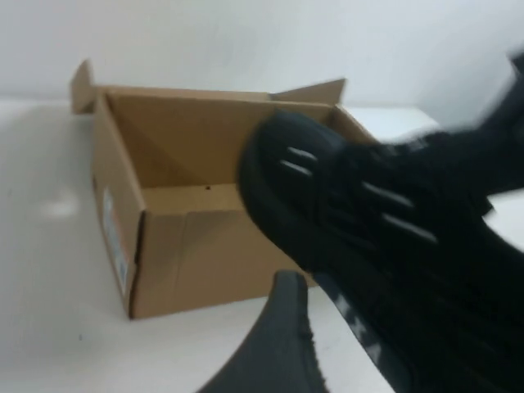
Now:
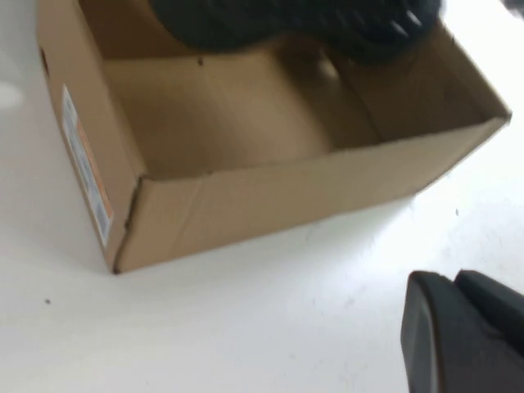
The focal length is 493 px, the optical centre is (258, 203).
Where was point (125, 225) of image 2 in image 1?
[135, 260]
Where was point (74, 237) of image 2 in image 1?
[103, 295]
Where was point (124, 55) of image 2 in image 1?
[151, 183]
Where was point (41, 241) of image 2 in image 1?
[78, 296]
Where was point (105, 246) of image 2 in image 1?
[124, 293]
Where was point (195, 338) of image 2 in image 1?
[190, 366]
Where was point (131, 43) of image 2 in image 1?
[156, 174]
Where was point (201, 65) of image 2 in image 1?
[208, 189]
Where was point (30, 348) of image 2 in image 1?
[62, 365]
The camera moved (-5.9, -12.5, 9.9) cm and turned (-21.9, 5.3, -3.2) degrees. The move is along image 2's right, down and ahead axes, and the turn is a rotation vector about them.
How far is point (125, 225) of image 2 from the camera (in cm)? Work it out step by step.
In image 1: (135, 260)
Lens distortion: small
Without the rotation = (135, 260) rotated by (21.9, -5.3, 3.2) degrees = (82, 58)
Parallax in y = 58 - 225 = -167 px
Pixels from centre = 58 - 203 = -145 px
Depth = (focal length * move down - pixels from centre * move ahead) / parallax = (493 * (-12.5) - (-145) * 9.9) / (-167) = (-6162.5 - (-1435.5)) / (-167) = -4727 / (-167) = 28.3 cm
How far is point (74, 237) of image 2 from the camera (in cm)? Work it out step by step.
In image 1: (103, 295)
Lens distortion: small
Without the rotation = (103, 295) rotated by (21.9, -5.3, 3.2) degrees = (50, 93)
Parallax in y = 93 - 237 = -144 px
Pixels from centre = 93 - 203 = -110 px
Depth = (focal length * move down - pixels from centre * move ahead) / parallax = (493 * (-12.5) - (-110) * 9.9) / (-144) = (-6162.5 - (-1089)) / (-144) = -5073.5 / (-144) = 35.2 cm
